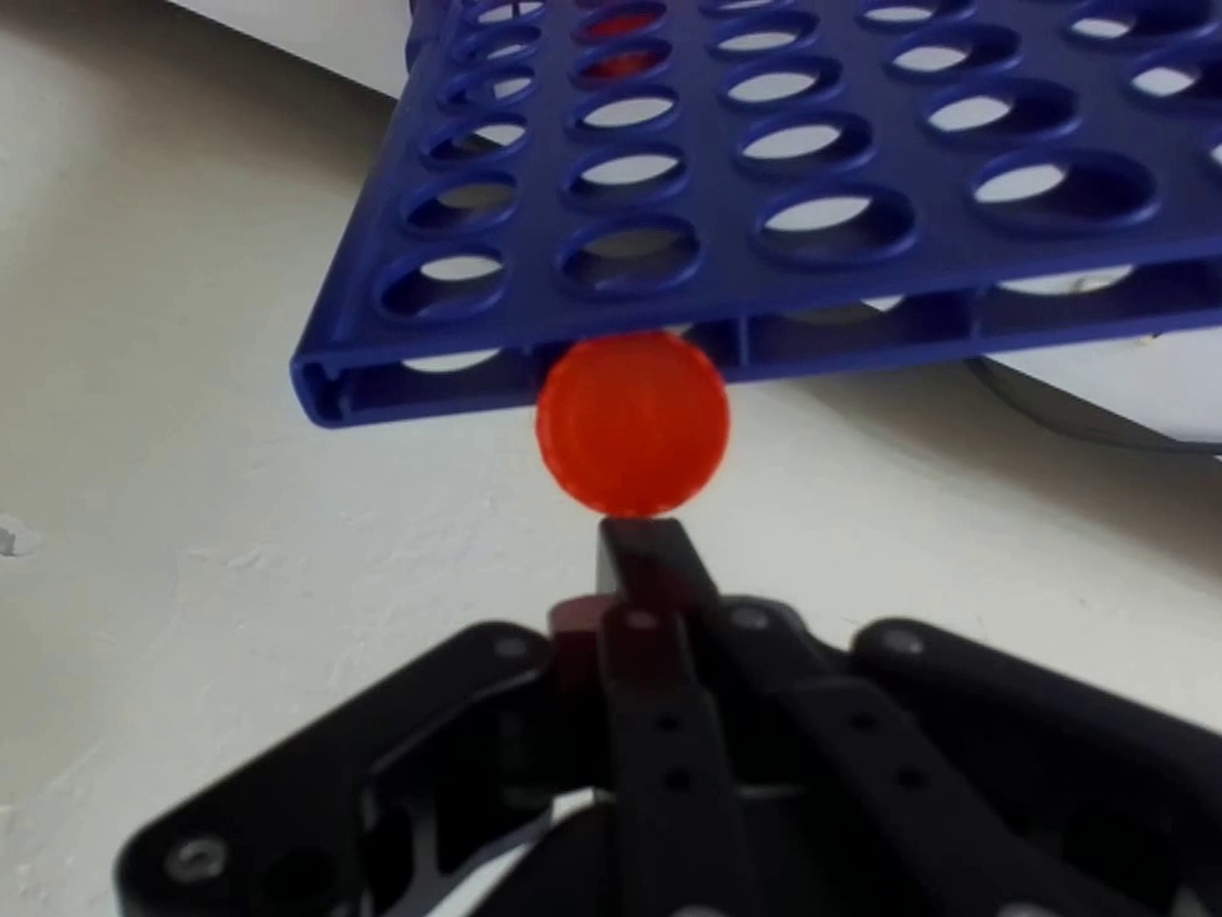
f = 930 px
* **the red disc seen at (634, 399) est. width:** 3.0 centimetres.
